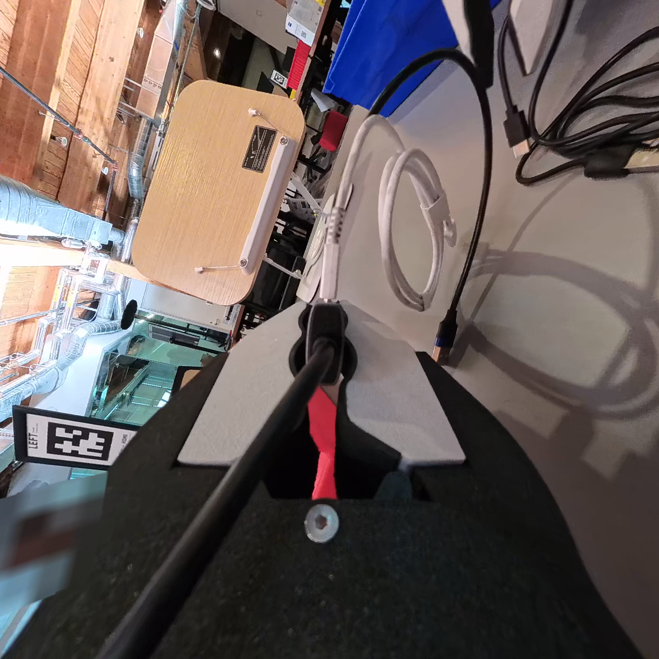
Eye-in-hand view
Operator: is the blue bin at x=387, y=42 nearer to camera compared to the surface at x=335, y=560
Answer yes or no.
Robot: No.
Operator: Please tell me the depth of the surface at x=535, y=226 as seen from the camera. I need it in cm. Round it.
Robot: 16 cm.
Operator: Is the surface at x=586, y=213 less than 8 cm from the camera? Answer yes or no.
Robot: No.
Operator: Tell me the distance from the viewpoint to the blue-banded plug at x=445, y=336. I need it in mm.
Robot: 179 mm.
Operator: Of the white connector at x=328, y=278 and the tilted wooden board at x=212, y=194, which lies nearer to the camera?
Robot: The white connector.
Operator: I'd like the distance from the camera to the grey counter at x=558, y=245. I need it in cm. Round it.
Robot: 14 cm.
